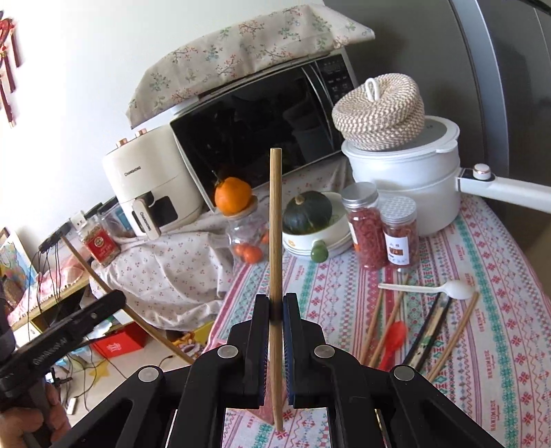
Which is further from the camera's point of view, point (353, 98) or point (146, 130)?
point (146, 130)

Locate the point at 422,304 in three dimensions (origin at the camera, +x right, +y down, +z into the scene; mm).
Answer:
(221, 110, 328)

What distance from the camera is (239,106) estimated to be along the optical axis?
1.731ft

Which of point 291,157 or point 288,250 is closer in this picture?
point 288,250

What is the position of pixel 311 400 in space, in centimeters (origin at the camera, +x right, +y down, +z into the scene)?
(1.1, 5.2, 6.5)

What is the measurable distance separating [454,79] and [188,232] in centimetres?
78.1

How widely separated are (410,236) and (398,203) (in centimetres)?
5.5

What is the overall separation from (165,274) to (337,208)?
494mm

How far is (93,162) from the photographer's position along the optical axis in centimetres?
77.7

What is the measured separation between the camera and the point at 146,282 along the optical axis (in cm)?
66.8

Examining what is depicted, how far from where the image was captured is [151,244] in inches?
26.39

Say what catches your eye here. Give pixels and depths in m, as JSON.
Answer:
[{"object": "red spoon", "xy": [394, 339], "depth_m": 0.300}, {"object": "white plastic spoon", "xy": [430, 288], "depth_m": 0.336}]

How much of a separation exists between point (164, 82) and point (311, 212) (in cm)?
42.2

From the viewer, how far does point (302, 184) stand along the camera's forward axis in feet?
2.213

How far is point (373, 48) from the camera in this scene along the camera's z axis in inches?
22.45

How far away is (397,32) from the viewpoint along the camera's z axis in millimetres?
455

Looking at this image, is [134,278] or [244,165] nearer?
[244,165]

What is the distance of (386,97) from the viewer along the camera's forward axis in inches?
13.87
